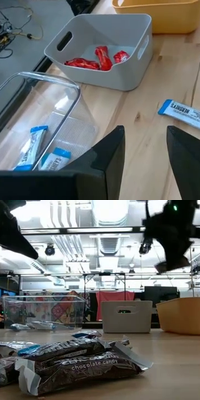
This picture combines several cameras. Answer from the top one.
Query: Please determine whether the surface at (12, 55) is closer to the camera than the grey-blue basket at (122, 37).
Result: No
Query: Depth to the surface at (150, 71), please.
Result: Estimated at 35.5 centimetres.
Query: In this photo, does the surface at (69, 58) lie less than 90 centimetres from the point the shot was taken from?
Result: Yes
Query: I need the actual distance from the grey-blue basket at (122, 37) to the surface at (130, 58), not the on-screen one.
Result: approx 14.4 centimetres
